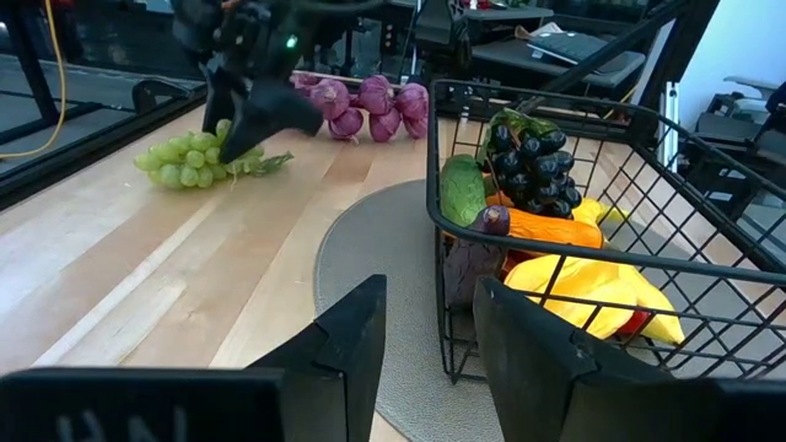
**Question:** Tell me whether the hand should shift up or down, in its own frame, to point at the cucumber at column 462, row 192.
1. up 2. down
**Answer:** 2. down

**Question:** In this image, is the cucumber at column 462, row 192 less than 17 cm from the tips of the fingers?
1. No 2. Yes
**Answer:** 1. No

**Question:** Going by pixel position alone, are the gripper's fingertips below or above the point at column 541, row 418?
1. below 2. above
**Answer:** 2. above

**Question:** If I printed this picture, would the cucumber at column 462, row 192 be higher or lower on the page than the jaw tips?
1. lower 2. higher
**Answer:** 2. higher

